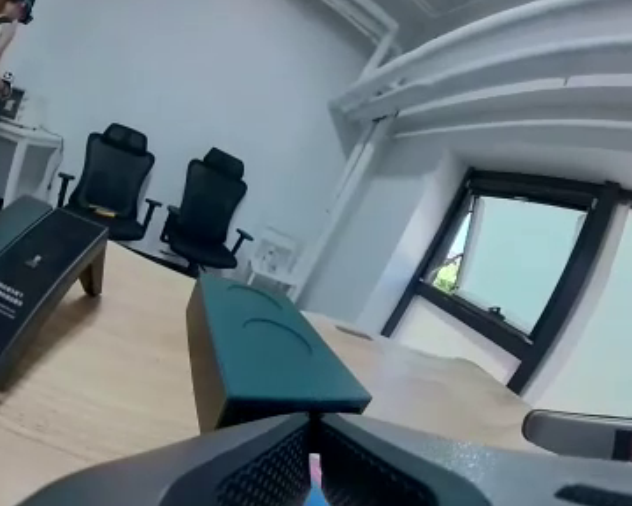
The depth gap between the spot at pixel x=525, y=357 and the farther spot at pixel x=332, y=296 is 1.15 m.
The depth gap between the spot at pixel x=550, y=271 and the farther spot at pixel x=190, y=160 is 0.78 m.
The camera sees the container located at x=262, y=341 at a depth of 0.26 m.
